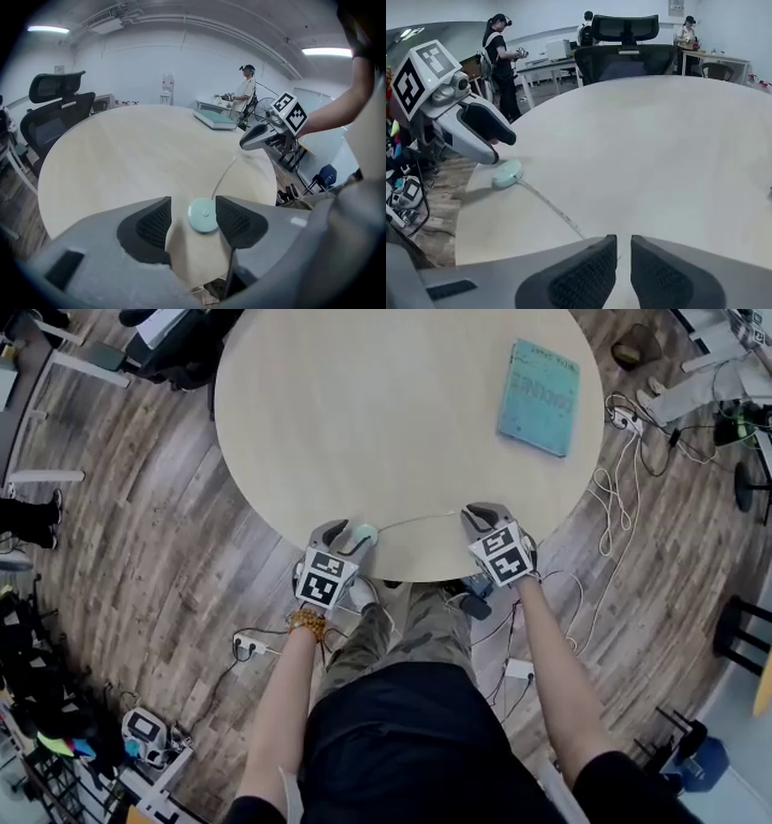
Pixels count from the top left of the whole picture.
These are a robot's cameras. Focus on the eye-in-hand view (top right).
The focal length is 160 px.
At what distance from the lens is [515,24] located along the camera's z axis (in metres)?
3.94

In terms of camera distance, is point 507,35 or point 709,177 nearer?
point 709,177

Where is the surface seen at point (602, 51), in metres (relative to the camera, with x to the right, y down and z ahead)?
(0.086, -0.486, 0.687)

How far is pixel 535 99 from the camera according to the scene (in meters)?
3.56

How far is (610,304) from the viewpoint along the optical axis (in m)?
0.10

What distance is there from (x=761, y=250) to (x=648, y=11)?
5.17 metres

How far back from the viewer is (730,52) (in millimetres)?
2029

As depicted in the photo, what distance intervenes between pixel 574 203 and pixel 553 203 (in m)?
0.03

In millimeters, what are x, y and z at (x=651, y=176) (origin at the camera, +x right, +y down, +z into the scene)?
(92, 29, 193)

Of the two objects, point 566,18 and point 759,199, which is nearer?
point 759,199

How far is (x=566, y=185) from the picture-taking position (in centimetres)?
21.8

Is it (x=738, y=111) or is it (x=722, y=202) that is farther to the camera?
(x=738, y=111)

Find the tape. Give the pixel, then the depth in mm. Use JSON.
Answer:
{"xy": [555, 213], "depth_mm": 185}

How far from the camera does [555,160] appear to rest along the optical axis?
27.0 centimetres

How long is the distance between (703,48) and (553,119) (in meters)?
4.91

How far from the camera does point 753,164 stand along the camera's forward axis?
0.15m

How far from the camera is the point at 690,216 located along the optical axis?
0.437 ft

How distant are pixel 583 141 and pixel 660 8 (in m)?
5.10
